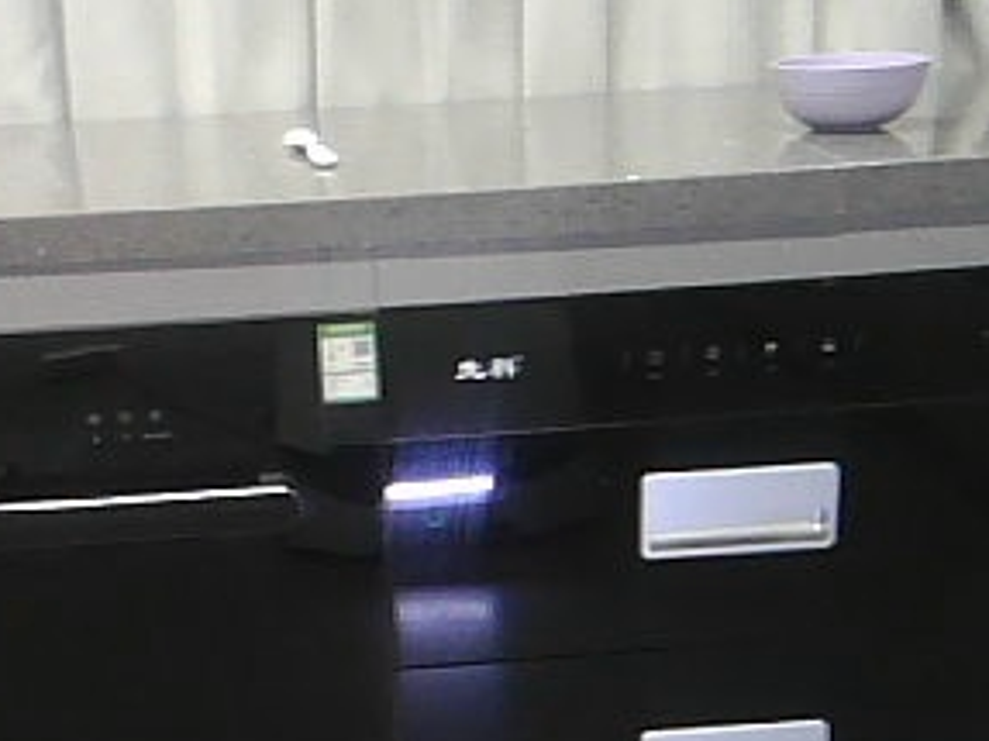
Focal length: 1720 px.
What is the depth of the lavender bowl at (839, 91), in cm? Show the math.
Actual size ≈ 11.1 cm
Edge pixels: (780, 91), (918, 91)
Apparent size = 918 - 780 = 138 px
Distance from the camera = focal length × actual size / apparent size = 1720 × 11.1 / 138 = 138.3 cm
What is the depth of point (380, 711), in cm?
146.0
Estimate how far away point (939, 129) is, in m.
1.467
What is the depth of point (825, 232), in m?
1.332
